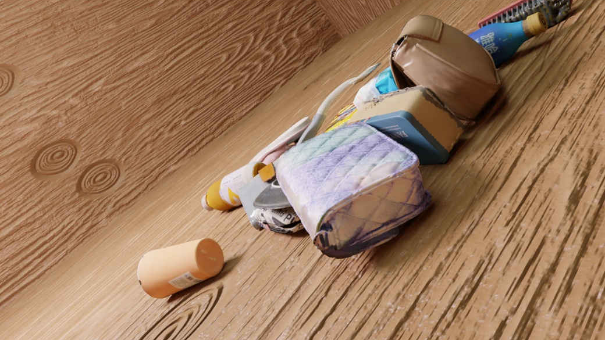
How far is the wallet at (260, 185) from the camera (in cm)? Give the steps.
Edge pixels: (293, 142), (259, 229)
Physical span ~ 15.7 cm
Apparent span = sqrt((293 - 259)**2 + (229 - 142)**2) = 93 px
Focal length ~ 530 px
Depth = focal length * physical span / apparent span = 530 * 15.7 / 93 = 89.5 cm
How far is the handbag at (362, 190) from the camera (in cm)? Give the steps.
Edge pixels: (297, 215), (416, 155)
Physical span ~ 15.0 cm
Apparent span = sqrt((416 - 297)**2 + (215 - 155)**2) = 133 px
Depth = focal length * physical span / apparent span = 530 * 15.0 / 133 = 59.8 cm
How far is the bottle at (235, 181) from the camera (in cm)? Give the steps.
Edge pixels: (201, 201), (265, 165)
Physical span ~ 15.2 cm
Apparent span = sqrt((265 - 201)**2 + (201 - 165)**2) = 73 px
Depth = focal length * physical span / apparent span = 530 * 15.2 / 73 = 110.4 cm
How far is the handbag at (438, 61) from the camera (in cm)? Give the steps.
Edge pixels: (394, 42), (496, 93)
Physical span ~ 15.6 cm
Apparent span = sqrt((496 - 394)**2 + (93 - 42)**2) = 114 px
Depth = focal length * physical span / apparent span = 530 * 15.6 / 114 = 72.5 cm
